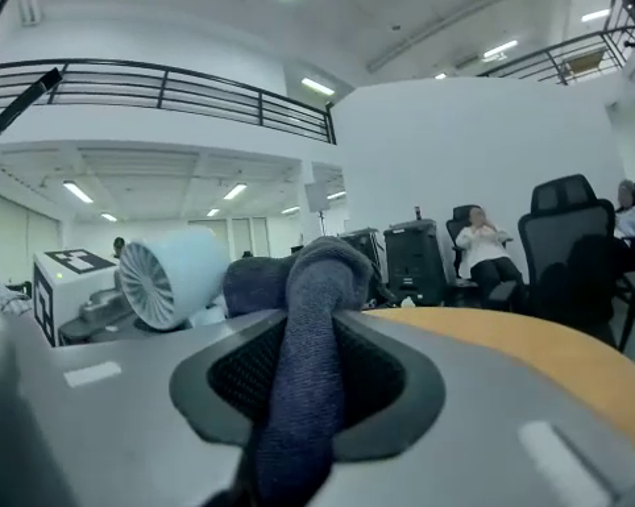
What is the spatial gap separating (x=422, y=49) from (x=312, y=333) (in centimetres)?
598.5

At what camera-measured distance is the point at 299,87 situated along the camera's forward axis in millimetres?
3576

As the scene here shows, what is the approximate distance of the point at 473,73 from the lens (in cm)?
289.5

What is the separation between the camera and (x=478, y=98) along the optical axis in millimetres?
1381

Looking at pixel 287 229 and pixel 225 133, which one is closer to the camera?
pixel 225 133

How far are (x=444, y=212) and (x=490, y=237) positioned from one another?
23.80 inches

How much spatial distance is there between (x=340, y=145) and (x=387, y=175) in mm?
1094

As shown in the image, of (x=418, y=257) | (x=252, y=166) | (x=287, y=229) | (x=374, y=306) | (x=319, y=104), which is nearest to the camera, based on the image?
(x=418, y=257)

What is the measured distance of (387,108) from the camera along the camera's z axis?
2212mm

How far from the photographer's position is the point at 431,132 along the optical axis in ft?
6.230

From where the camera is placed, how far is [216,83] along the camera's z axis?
1.872 meters

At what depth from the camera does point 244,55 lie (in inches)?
83.19

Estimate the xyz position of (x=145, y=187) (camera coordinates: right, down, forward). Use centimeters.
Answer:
(-307.9, -104.3, 274.5)

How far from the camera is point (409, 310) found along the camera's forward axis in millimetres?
687

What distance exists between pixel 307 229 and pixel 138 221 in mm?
4883

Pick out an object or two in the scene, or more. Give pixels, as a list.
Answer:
- cloth (304, 304)

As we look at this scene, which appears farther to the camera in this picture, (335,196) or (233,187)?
(335,196)

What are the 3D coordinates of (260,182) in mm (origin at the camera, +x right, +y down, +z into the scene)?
(-1164, -1408, 3730)
